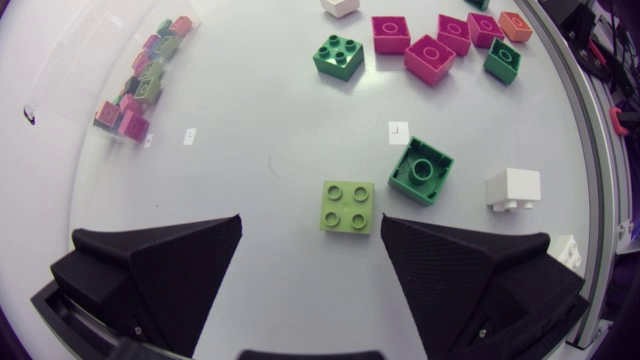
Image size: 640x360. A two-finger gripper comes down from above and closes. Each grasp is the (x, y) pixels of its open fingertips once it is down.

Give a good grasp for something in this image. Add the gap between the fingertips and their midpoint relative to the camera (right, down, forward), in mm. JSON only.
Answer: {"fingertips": [[309, 206], [389, 211]], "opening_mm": 54, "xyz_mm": [25, 30, 146]}

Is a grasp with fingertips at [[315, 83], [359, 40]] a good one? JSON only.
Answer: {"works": true}

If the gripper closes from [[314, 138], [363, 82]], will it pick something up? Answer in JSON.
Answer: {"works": false, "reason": "misses"}

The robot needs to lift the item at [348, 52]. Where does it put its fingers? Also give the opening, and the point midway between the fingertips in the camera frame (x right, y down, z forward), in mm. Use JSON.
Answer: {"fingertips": [[328, 34], [350, 101]], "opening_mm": 85, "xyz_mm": [24, -87, 182]}

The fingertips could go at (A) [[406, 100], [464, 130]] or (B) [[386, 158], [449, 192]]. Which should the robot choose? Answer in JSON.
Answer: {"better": "B", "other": "misses"}

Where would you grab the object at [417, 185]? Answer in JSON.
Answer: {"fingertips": [[383, 156], [450, 195]]}

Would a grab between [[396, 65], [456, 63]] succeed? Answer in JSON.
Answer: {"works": true}

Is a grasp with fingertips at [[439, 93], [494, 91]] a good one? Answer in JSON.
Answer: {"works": false, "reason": "finger_hits_object"}

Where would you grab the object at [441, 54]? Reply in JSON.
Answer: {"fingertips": [[393, 66], [460, 66]]}

